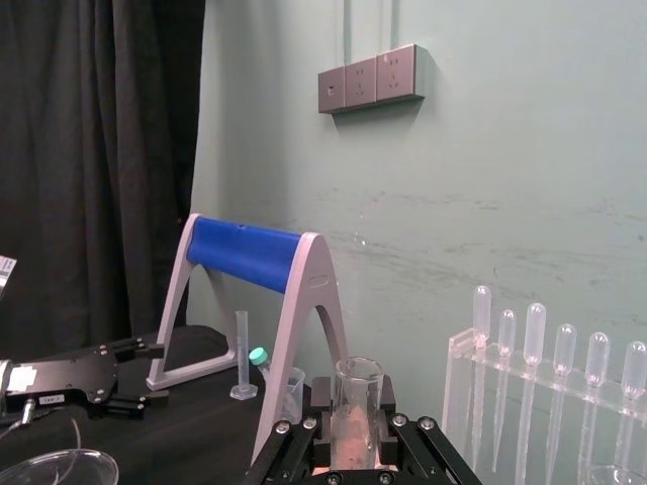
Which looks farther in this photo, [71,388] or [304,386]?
[304,386]

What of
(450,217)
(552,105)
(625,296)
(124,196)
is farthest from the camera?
(124,196)

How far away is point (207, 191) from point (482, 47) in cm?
104.3

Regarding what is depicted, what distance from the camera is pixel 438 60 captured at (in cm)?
71.1

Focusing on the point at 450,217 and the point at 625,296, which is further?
the point at 450,217

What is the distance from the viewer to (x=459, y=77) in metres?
0.69

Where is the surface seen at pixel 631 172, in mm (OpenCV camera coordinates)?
(403, -102, 523)

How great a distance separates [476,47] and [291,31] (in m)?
0.53

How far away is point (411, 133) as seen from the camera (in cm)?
76.9

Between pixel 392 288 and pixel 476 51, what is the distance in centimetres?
46.6

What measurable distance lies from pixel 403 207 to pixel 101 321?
820 mm

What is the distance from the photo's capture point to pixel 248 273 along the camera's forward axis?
1.660 feet

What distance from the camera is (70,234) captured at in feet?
3.47

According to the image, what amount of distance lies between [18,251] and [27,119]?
1.146 feet

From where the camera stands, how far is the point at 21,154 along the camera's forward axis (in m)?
1.03

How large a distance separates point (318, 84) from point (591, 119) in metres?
0.55

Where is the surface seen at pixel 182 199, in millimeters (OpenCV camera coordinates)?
(-439, -150, 1203)

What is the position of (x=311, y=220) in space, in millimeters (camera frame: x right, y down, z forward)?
(-40, -72, 1018)

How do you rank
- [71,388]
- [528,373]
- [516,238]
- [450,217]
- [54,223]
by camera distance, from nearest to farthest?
[528,373] < [71,388] < [516,238] < [450,217] < [54,223]

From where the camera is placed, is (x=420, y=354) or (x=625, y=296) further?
(x=420, y=354)

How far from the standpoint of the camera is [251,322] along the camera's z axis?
4.295ft

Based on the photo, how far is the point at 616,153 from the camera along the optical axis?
0.53 m

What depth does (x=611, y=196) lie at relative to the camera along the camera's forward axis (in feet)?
1.78
